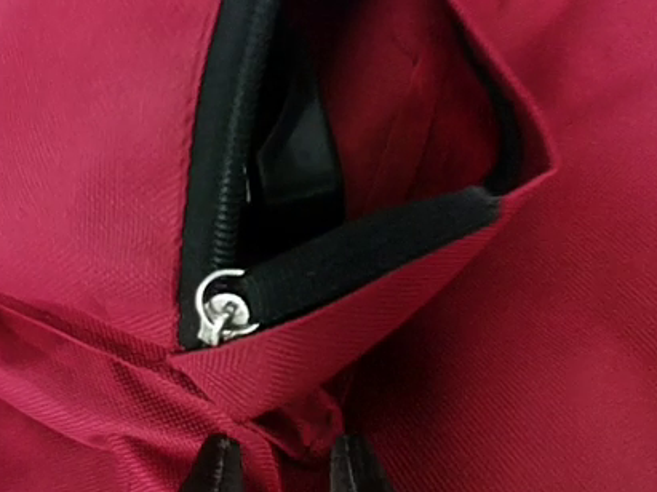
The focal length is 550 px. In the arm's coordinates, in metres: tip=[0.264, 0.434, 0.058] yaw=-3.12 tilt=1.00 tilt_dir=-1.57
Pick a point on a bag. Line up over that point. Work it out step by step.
Bag: pixel (135, 200)
Going straight down, the gripper lands at: (309, 453)
Error right in the picture ~ -0.033 m
Error up in the picture ~ 0.043 m
Picture right, in the arm's axes = (cos(yaw), sin(yaw)) = (cos(-3.12), sin(-3.12)) = (-1.000, -0.022)
Picture up, in the arm's axes = (-sin(yaw), cos(yaw)) = (0.022, -1.000)
Move = error right * picture right + error up * picture up = -0.033 * (-1.000, -0.022) + 0.043 * (0.022, -1.000) = (0.034, -0.042) m
Goal = tip + move = (0.264, 0.434) + (0.034, -0.042) = (0.298, 0.392) m
Length of the move = sqrt(0.034**2 + (-0.042)**2) = 0.054 m
Already lined up (within 0.02 m)? 0.054 >= 0.02, so no
